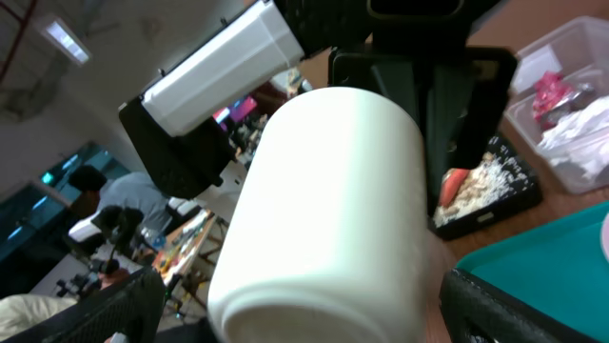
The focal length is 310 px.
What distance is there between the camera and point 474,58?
0.160 metres

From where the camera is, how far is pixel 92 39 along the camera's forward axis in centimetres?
332.4

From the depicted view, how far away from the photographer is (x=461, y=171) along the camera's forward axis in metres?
0.554

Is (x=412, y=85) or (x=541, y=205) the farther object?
(x=541, y=205)

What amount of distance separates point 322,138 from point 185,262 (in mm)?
1467

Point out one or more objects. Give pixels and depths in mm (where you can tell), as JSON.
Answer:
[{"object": "bright ceiling light strip", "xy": [58, 38], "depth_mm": 3092}, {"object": "blurred dark-haired person", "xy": [90, 186]}]

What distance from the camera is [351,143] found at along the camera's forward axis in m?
0.092

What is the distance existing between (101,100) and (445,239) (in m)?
4.077

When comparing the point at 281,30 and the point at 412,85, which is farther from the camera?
the point at 281,30

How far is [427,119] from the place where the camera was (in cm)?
13.4

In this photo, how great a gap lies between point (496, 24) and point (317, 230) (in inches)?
30.20

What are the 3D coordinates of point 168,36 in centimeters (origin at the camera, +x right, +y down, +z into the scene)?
(-147.3, -147.8, 340.2)

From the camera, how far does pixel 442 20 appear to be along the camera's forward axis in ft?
0.486

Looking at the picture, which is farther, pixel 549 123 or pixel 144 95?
pixel 549 123

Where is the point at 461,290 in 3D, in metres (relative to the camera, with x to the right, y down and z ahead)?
(0.043, 0.033, 0.083)

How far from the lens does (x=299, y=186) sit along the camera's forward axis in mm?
81

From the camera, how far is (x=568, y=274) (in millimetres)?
362

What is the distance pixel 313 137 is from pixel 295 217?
3.1 cm
